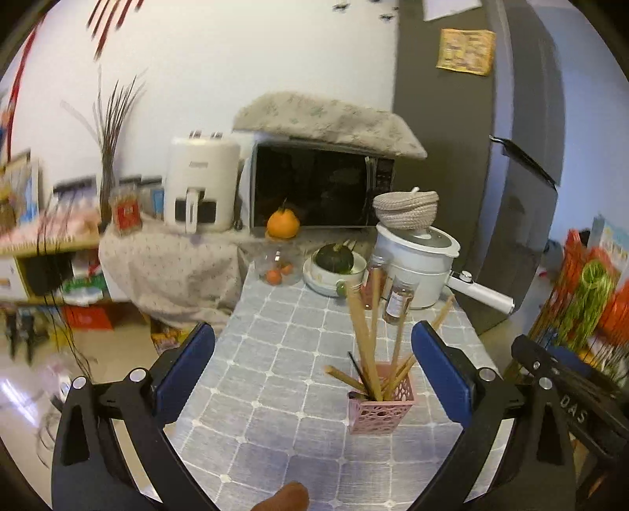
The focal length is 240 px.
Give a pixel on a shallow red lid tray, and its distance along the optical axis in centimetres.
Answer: Shallow red lid tray not visible
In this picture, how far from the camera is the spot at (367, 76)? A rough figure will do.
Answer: Roughly 88 centimetres
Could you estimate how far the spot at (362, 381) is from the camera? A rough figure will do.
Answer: Roughly 29 centimetres
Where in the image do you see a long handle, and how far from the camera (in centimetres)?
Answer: (483, 293), 52 centimetres
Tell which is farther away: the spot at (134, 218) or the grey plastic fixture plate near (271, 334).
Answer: No grey plastic fixture plate in this image
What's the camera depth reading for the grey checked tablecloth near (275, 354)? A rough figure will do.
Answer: Roughly 44 centimetres
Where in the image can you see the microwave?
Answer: (319, 189)
